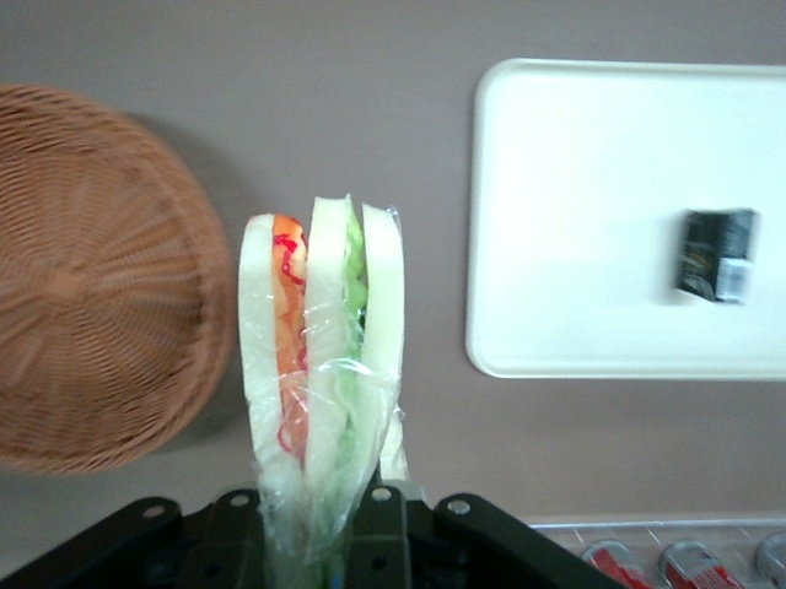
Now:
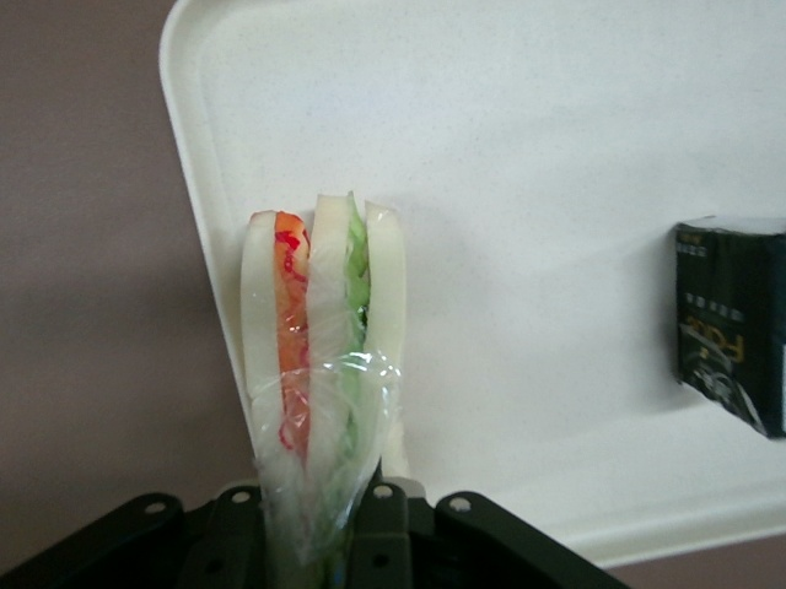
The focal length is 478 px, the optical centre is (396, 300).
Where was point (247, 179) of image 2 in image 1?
[498, 148]
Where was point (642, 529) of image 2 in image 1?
[645, 370]
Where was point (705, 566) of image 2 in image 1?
[673, 399]
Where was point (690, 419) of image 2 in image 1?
[681, 313]
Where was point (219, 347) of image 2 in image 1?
[461, 226]
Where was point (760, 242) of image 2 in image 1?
[727, 214]
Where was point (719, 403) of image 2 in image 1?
[697, 293]
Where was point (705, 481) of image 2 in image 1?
[682, 350]
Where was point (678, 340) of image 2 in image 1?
[682, 268]
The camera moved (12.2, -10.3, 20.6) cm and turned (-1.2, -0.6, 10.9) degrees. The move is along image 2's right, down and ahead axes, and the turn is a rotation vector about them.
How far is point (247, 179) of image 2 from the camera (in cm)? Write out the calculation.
In image 1: (498, 148)
Lens distortion: small
Without the rotation = (498, 148) rotated by (1.2, 0.6, -10.9) degrees = (472, 119)
Parallax in x = 472 - 247 = 225 px
Pixels from centre = 472 - 396 = 76 px
Depth = (focal length * move right - pixels from centre * move ahead) / parallax = (478 * 12.2 - 76 * 20.6) / 225 = (5831.6 - 1565.6) / 225 = 4266 / 225 = 19.0 cm
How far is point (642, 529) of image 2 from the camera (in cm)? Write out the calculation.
In image 1: (645, 370)
Lens distortion: small
Without the rotation = (645, 370) rotated by (1.2, 0.6, -10.9) degrees = (659, 311)
Parallax in y = 311 - 529 = -218 px
Pixels from centre = 311 - 300 = 11 px
Depth = (focal length * move down - pixels from centre * move ahead) / parallax = (478 * (-10.3) - 11 * 20.6) / (-218) = (-4923.4 - 226.6) / (-218) = -5150 / (-218) = 23.6 cm
